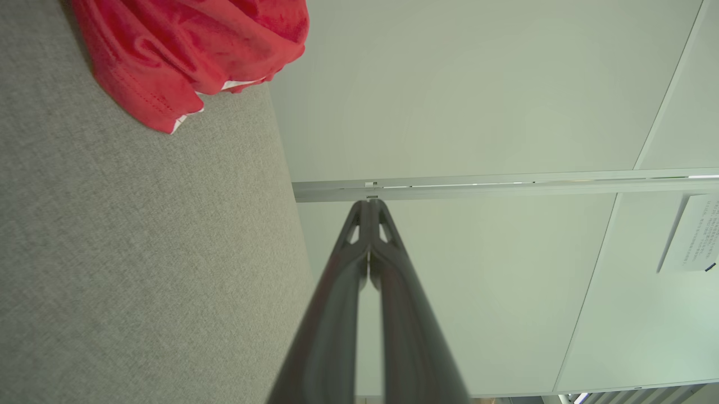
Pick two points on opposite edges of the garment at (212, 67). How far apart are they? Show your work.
Physical size ≈ 11.3 cm
Edge pixels: (92, 67), (283, 67)
Size in the image = 283 − 92 = 191 px
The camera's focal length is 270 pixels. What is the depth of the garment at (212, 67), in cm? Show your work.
Depth = focal length × physical size ÷ size in the image = 270 × 11.3 ÷ 191 = 16.0 cm
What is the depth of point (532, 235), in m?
0.83
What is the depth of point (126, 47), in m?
0.14
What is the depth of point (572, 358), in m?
1.06
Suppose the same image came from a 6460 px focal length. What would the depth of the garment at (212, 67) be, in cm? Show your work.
Depth = focal length × physical size ÷ size in the image = 6460 × 11.3 ÷ 191 = 382.2 cm
